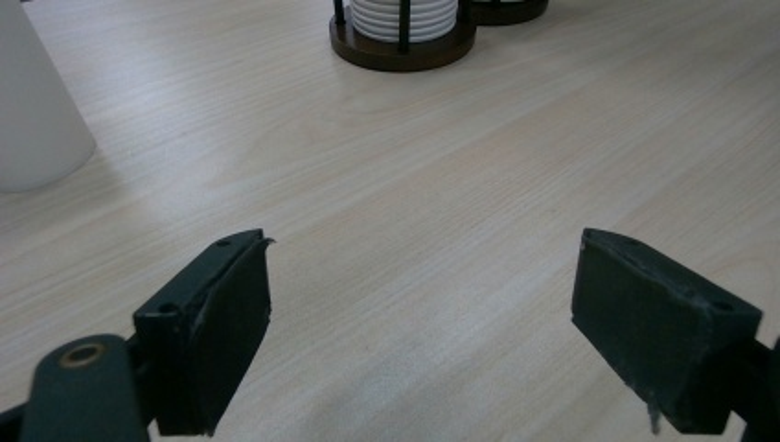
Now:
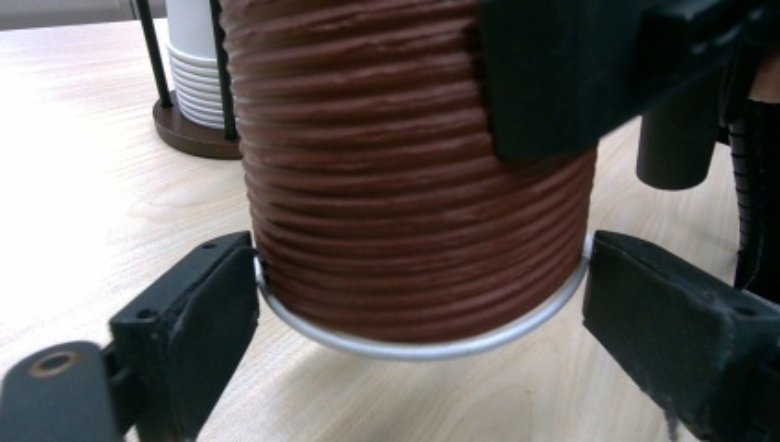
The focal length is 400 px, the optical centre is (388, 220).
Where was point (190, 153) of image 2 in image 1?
[366, 67]
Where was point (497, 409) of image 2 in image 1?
hidden
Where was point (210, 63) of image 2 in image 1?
out of view
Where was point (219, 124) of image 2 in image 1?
[394, 37]
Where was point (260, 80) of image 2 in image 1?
out of view
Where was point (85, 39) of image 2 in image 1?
out of view
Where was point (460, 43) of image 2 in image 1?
moved
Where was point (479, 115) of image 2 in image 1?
moved
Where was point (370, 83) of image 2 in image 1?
moved
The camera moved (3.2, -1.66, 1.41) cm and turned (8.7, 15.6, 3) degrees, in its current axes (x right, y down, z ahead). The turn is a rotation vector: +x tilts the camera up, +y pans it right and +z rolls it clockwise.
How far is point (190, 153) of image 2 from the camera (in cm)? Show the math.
Match in image 1: (366, 67)
Lens distortion: small
Corrected for the turn = (366, 67) rotated by (-8.7, -15.6, -3) degrees = (249, 131)
Disparity in x = 249 - 190 = 59 px
Pixels from centre = 249 - 388 = -139 px
Depth = (focal length * move right - pixels from centre * move ahead) / disparity = (400 * 3.2 - (-139) * 1.41) / 59 = (1280 - (-195.99)) / 59 = 1475.99 / 59 = 25.0 cm
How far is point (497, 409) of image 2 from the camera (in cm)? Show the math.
Match in image 1: hidden, so can't triangulate
Depth by eye ≈ 14.5 cm
